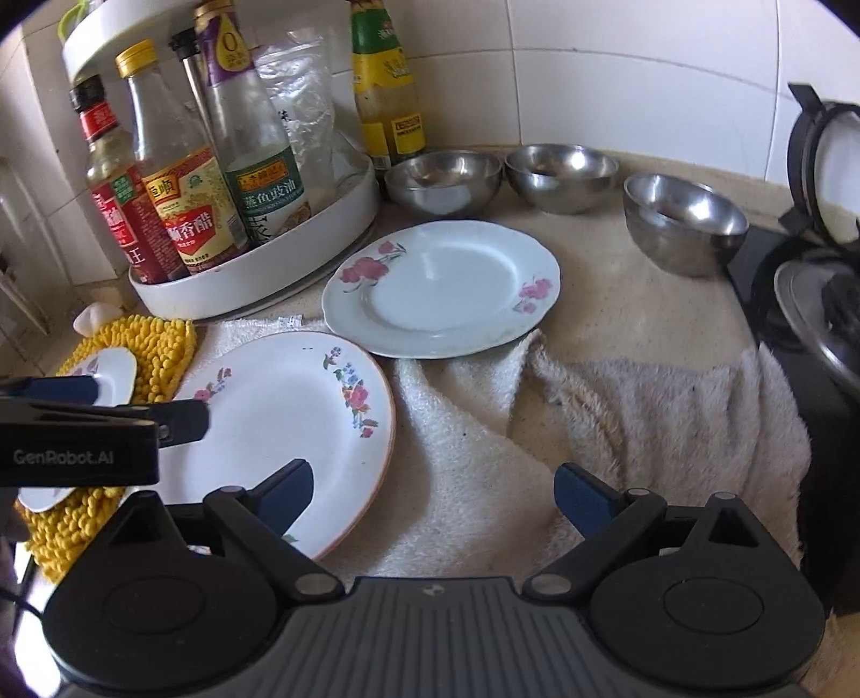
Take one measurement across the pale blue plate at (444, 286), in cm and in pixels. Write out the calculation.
Actual span ≈ 17.0 cm
Edge pixels: (322, 308), (560, 272)
Apparent span = √((560 - 322)² + (308 - 272)²) = 241 px
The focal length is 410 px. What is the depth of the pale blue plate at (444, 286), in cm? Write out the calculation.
Depth = focal length × actual span / apparent span = 410 × 17.0 / 241 = 28.9 cm
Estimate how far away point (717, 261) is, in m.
0.245
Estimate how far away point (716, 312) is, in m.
0.243
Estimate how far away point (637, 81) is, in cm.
31.5
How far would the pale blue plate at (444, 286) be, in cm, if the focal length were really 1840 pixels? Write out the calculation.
Depth = focal length × actual span / apparent span = 1840 × 17.0 / 241 = 129.8 cm
